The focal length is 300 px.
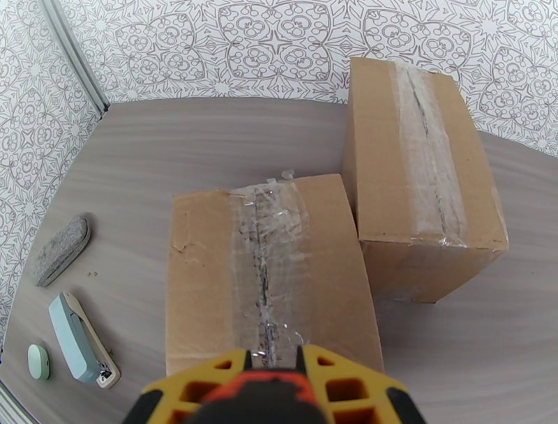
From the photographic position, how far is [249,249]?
192mm

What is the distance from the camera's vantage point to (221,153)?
46.2 cm

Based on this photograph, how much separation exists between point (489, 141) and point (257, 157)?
1.450 ft

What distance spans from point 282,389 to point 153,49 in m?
0.615

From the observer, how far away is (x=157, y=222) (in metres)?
0.408

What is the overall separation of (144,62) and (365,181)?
1.794ft

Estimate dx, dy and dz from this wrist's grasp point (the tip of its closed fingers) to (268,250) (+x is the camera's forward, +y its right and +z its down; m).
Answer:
(0.099, -0.007, -0.025)

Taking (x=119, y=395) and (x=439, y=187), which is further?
(x=119, y=395)

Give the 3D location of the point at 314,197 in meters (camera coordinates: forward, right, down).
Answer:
(0.209, 0.028, -0.012)

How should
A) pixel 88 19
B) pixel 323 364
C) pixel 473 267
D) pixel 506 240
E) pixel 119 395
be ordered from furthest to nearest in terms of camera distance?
pixel 88 19
pixel 119 395
pixel 473 267
pixel 506 240
pixel 323 364

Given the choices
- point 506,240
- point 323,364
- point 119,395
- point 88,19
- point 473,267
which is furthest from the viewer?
point 88,19

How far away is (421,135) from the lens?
23.0 cm

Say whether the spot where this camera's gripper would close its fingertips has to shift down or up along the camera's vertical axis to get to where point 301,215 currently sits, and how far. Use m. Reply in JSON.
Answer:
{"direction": "up", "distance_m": 0.048}

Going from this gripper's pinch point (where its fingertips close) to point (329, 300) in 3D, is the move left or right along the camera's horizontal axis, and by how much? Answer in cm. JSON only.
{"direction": "right", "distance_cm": 3.0}

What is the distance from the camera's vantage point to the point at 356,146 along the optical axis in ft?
0.763

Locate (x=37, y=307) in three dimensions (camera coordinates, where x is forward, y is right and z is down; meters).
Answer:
(0.348, -0.414, 0.163)

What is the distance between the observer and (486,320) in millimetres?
279

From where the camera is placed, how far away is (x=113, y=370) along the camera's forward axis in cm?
28.7

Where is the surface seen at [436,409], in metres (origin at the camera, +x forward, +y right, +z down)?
(0.237, 0.189, 0.229)

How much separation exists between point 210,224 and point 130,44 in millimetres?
515

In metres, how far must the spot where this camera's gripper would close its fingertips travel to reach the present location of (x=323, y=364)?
0.019

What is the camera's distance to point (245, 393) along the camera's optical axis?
61 mm

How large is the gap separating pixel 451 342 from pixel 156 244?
41.5 centimetres

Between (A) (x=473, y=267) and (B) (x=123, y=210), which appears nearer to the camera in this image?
(A) (x=473, y=267)

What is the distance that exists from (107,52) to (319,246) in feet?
2.067

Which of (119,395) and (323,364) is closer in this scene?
(323,364)

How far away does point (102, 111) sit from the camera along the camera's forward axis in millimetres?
621
